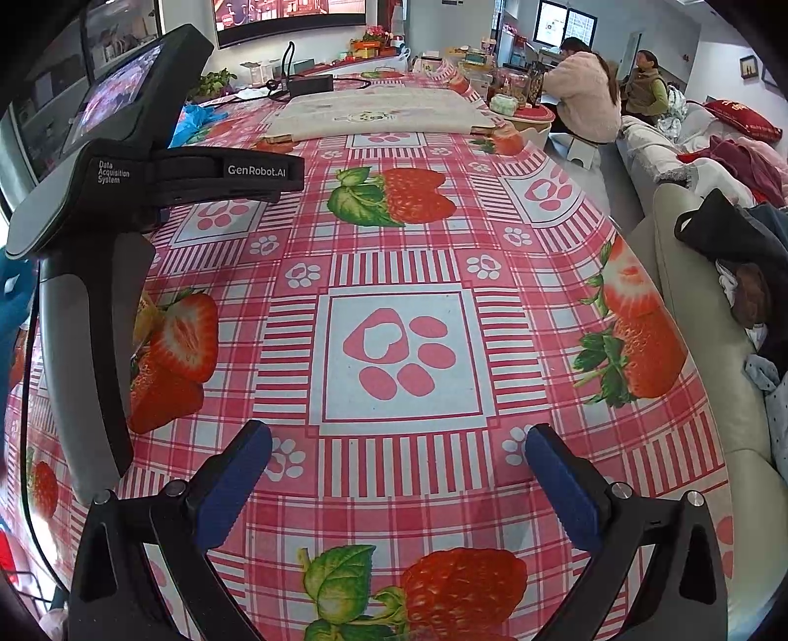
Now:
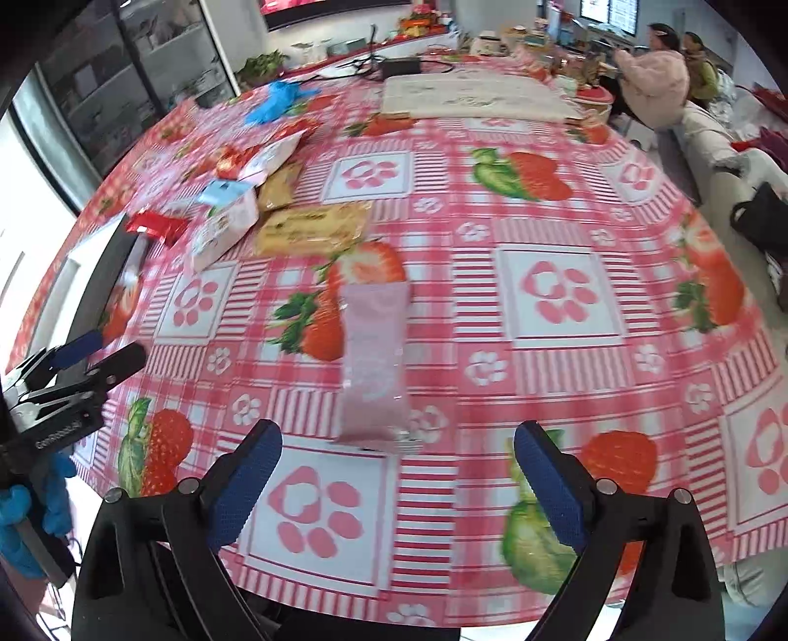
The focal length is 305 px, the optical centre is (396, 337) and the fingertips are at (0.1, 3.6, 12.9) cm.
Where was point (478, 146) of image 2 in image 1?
[352, 165]
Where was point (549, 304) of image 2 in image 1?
[378, 372]
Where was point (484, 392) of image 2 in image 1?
[275, 489]
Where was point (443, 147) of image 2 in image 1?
[310, 171]
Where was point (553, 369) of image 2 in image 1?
[371, 464]
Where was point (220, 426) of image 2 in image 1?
[73, 486]
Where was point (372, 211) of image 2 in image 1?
[209, 256]
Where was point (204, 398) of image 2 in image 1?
[64, 457]
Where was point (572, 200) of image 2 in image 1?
[451, 220]
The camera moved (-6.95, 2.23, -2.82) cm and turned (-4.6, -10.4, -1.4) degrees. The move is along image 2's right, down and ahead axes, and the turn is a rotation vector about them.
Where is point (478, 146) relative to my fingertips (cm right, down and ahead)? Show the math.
Match in image 1: (352, 165)
Lens distortion: too large to triangulate
Estimated depth ≈ 23.2 cm
Right of the camera ≈ 7.5 cm
Down from the camera ≈ -17.5 cm
From the fingertips = (right, down, depth) - fingertips = (7.5, -17.5, 23.2) - (0.1, 3.6, 12.9) = (7.4, -21.1, 10.3) cm
If I closed now, would that point be between the fingertips? no
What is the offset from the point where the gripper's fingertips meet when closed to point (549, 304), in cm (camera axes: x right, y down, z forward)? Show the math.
Match in image 1: (378, 372)
Lens distortion: too large to triangulate
Estimated depth ≈ 15.3 cm
Right of the camera ≈ 8.4 cm
Down from the camera ≈ -1.8 cm
From the fingertips = (right, down, depth) - fingertips = (8.4, -1.8, 15.3) - (0.1, 3.6, 12.9) = (8.3, -5.4, 2.4) cm
If I closed now, would that point be between the fingertips? no
